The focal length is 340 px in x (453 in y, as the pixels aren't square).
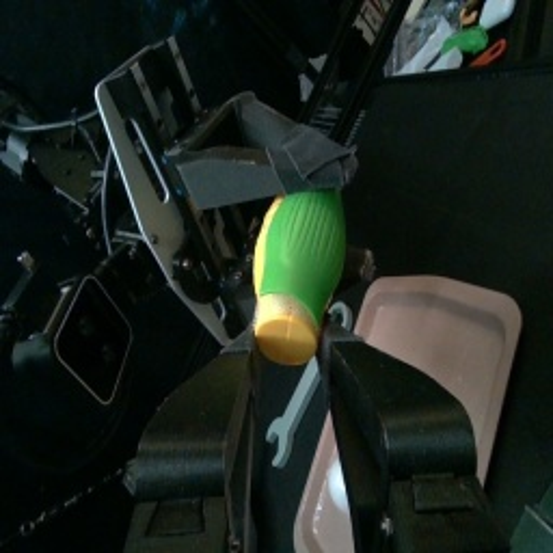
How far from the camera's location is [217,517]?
0.069 metres

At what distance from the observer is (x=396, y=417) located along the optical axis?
0.240 feet

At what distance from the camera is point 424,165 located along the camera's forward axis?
339 mm

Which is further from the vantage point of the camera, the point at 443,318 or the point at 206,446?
the point at 443,318

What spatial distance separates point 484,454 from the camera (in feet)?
0.675

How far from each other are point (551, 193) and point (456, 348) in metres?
0.101

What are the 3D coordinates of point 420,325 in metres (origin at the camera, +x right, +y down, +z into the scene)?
(0.125, 0.029, 0.280)

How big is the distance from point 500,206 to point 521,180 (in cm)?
1.9

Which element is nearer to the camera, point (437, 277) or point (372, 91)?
point (437, 277)

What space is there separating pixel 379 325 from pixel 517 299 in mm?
117

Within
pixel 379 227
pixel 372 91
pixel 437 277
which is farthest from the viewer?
pixel 372 91

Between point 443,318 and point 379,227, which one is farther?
point 379,227

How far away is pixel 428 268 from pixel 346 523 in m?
0.176

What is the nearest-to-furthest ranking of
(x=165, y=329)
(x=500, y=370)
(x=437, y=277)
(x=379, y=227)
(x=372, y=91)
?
(x=500, y=370) < (x=437, y=277) < (x=379, y=227) < (x=372, y=91) < (x=165, y=329)

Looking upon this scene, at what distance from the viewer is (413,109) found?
385 millimetres

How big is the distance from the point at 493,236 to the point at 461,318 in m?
0.054

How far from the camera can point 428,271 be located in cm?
29.1

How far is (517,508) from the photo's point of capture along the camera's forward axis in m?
0.188

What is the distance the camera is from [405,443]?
71 mm

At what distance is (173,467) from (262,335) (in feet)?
0.161

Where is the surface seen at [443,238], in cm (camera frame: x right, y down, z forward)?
(15.0, -2.6, 29.0)

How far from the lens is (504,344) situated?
0.707 feet

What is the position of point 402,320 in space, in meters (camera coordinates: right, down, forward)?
(0.117, 0.028, 0.297)
